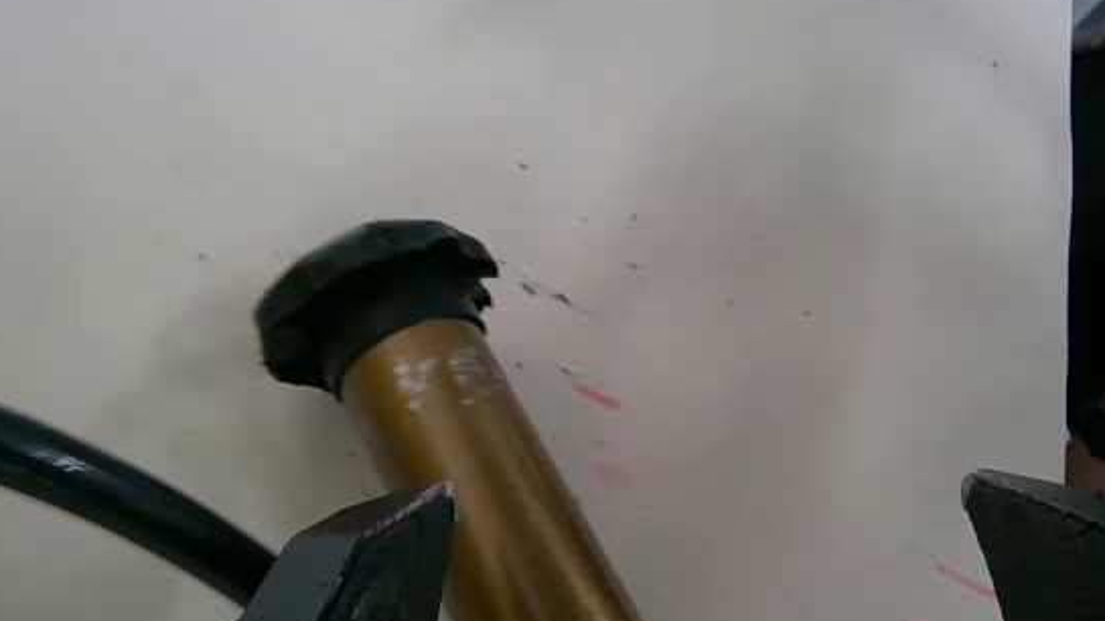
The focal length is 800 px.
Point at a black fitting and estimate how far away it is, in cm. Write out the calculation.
Position in the image: (386, 277)
Endpoints: (263, 351), (485, 247)
Apparent span = sqrt((485 - 263)**2 + (351 - 247)**2) = 245 px
Real span ~ 4.4 cm
Distance from the camera = focal length * real span / apparent span = 800 * 4.4 / 245 = 14.4 cm
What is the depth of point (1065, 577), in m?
0.08
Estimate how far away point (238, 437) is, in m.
0.15
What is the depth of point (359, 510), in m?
0.09
